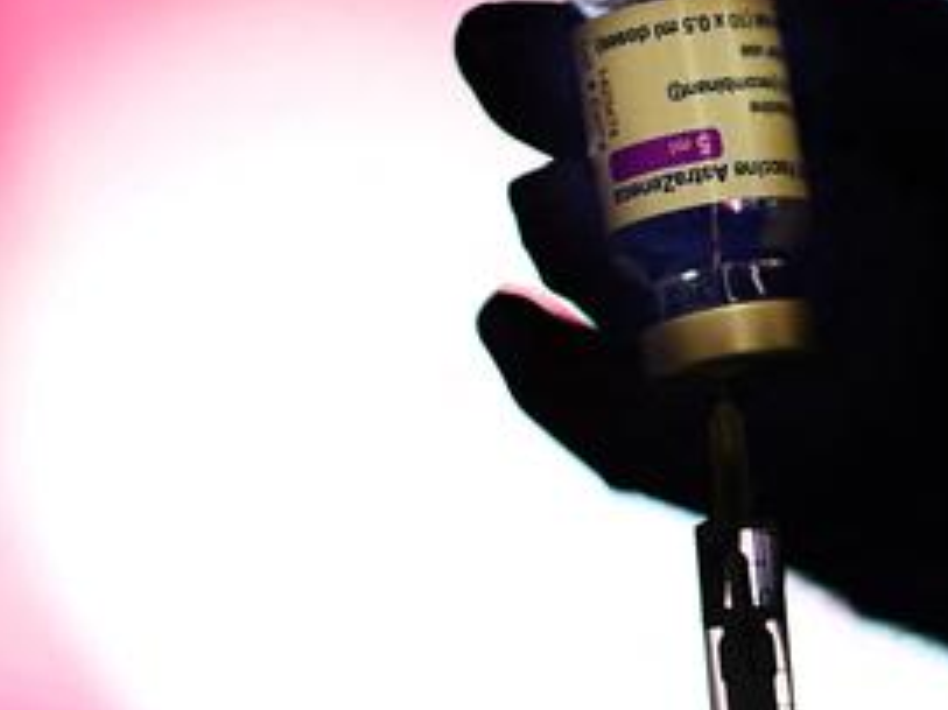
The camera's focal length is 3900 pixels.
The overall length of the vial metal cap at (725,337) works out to 2 cm.
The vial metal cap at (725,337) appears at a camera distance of 44 cm.
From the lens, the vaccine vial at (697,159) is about 44 cm away.
